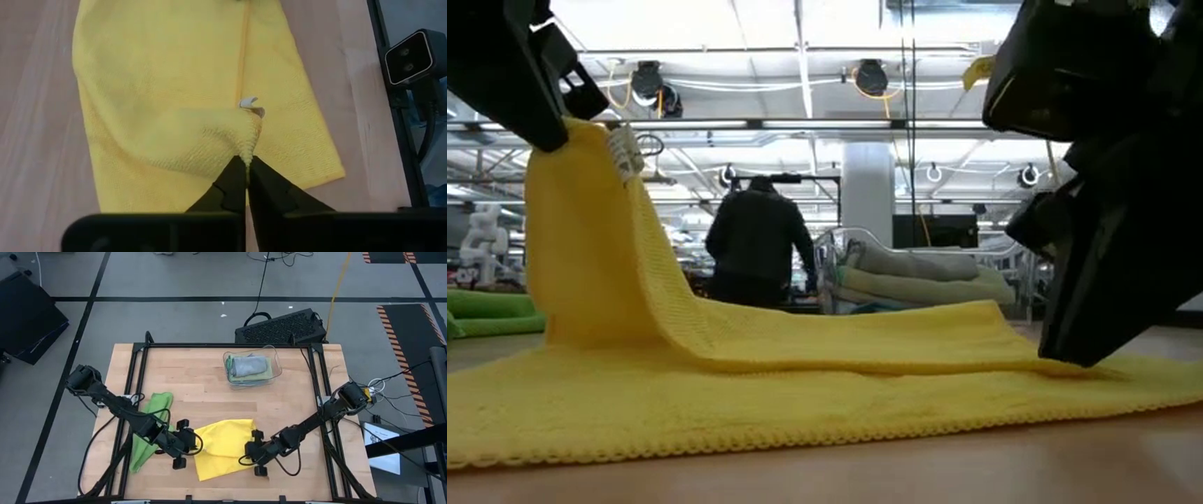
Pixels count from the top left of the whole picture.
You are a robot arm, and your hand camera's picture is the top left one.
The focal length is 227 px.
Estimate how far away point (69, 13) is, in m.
0.226
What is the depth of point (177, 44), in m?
0.228
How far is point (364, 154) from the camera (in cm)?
22.5
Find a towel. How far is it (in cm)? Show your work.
Position in the image: (182, 91)
Opposite edges: (83, 114), (304, 74)
Size in the image = sqrt((304 - 83)**2 + (114 - 74)**2) = 225 px
Actual size ~ 21.8 cm
Depth = focal length * actual size / size in the image = 227 * 21.8 / 225 = 22.0 cm
